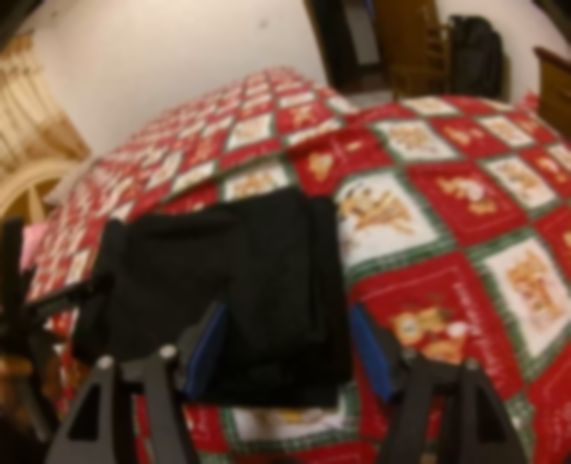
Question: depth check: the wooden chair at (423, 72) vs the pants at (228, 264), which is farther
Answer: wooden chair

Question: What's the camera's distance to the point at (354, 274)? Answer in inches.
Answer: 5.2

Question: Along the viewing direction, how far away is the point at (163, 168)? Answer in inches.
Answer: 17.0

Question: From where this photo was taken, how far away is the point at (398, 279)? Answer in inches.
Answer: 4.6

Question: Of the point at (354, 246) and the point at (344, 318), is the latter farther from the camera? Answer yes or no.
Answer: no

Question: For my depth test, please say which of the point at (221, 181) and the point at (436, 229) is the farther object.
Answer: point at (221, 181)

